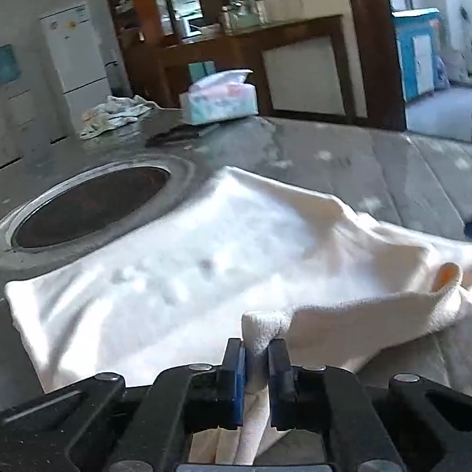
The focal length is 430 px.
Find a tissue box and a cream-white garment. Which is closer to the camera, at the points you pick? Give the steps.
Tissue box: pixel (222, 95), depth: about 69.8 cm
Cream-white garment: pixel (257, 258), depth: about 32.6 cm
Comparison: 32.6 < 69.8
Answer: cream-white garment
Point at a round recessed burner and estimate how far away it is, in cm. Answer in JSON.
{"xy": [101, 201], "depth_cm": 54.4}
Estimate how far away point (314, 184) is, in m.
0.430
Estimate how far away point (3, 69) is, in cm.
341.4
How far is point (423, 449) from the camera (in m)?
0.067
